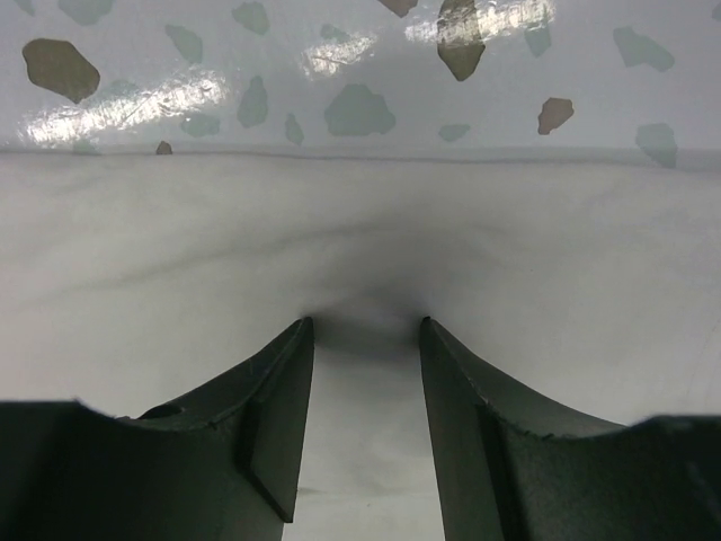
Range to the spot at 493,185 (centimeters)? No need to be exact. 13cm, roughly.
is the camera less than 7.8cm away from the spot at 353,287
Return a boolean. False
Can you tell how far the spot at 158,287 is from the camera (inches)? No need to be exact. About 6in from the camera.
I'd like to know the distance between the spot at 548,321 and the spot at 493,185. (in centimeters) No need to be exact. About 5cm, straight-line.
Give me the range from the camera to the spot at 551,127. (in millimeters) Close to 126mm.
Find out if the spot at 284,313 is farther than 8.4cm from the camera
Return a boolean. True
